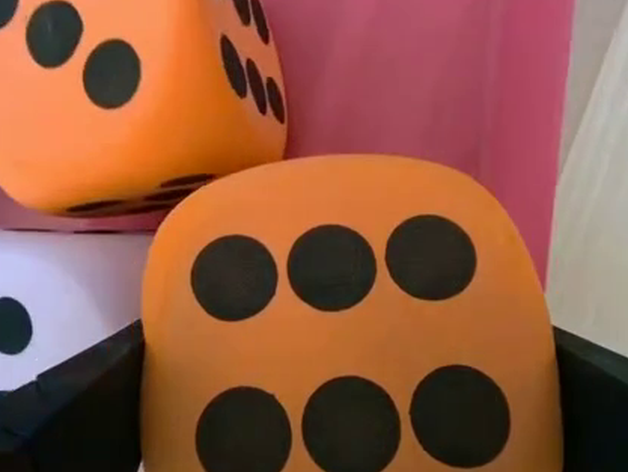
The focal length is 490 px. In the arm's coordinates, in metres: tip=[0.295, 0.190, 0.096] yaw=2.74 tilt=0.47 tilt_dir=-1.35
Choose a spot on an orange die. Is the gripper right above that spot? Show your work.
Orange die: at (347, 364)
Going straight down, the gripper lands at: (327, 341)
Error right in the picture ≈ 0.007 m
Error up in the picture ≈ -0.001 m
Picture right, in the arm's axes = (cos(yaw), sin(yaw)) = (cos(2.74), sin(2.74)) = (-0.920, 0.391)
Picture up, in the arm's axes = (-sin(yaw), cos(yaw)) = (-0.391, -0.920)
Move = error right × picture right + error up × picture up = 0.007 × (-0.920, 0.391) + (-0.001) × (-0.391, -0.920) = (-0.006, 0.004) m
New position = tip + move = (0.295, 0.190) + (-0.006, 0.004) = (0.289, 0.194) m
Distance to move = √((-0.006)² + 0.004²) = 0.007 m
Lined up (within 0.02 m)? 0.007 < 0.02, so yes
